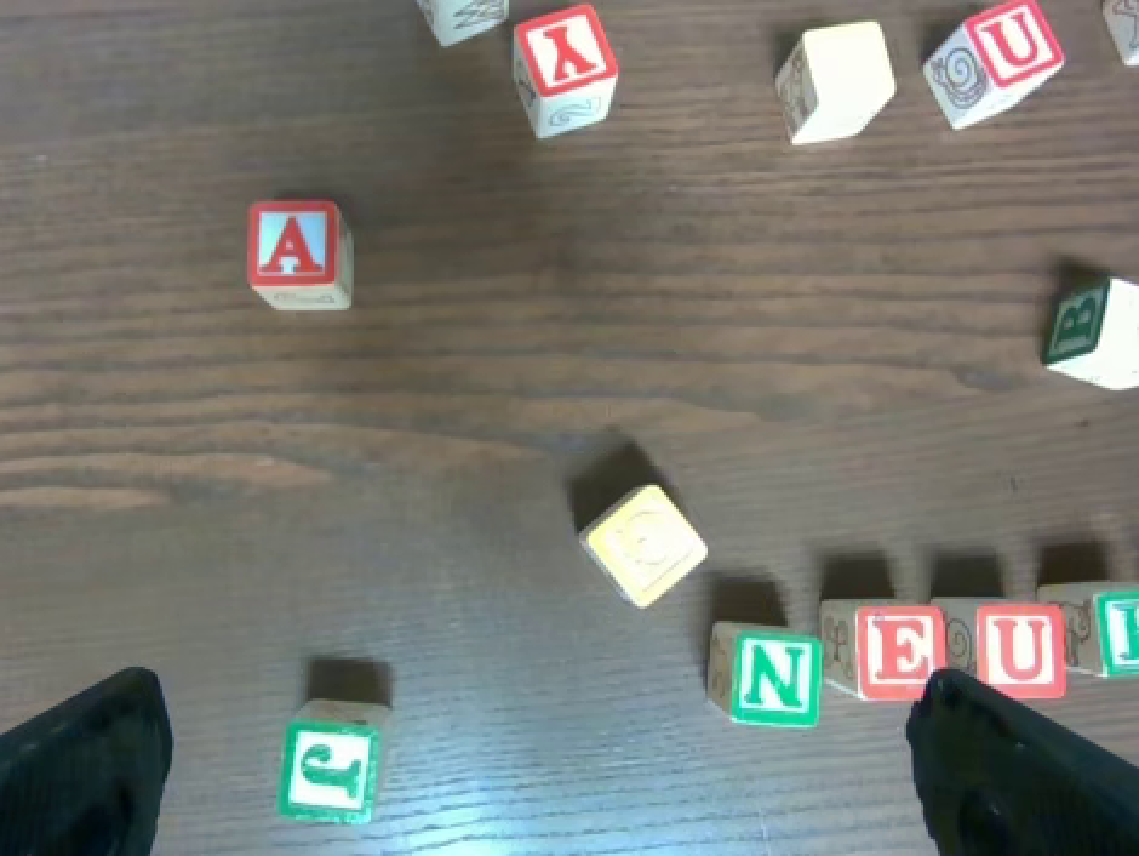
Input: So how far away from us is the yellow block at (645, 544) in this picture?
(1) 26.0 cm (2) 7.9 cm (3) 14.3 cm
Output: 1
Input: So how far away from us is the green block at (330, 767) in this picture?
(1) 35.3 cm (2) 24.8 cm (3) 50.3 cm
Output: 2
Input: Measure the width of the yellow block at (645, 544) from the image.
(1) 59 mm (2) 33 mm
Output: 2
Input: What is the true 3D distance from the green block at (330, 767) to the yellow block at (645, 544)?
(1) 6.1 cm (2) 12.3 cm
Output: 2
